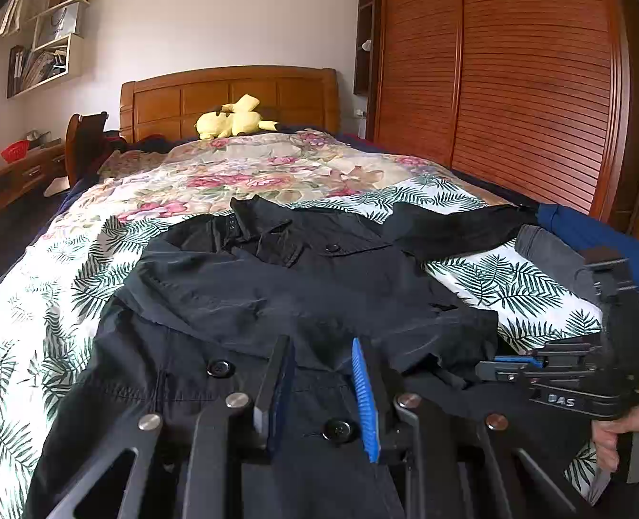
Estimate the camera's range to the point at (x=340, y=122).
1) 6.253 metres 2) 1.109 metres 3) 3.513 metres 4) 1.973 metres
4)
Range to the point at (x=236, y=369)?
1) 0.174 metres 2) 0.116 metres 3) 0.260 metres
3)
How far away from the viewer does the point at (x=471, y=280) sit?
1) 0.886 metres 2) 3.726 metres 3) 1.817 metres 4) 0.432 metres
4)
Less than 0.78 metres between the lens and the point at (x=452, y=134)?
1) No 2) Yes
1)
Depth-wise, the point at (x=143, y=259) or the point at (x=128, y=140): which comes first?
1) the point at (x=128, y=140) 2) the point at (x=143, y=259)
2)
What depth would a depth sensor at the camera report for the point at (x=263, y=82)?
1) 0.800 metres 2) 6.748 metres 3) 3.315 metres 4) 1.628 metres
4)
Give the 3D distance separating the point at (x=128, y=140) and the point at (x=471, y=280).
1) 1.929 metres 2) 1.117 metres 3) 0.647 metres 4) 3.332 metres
1)
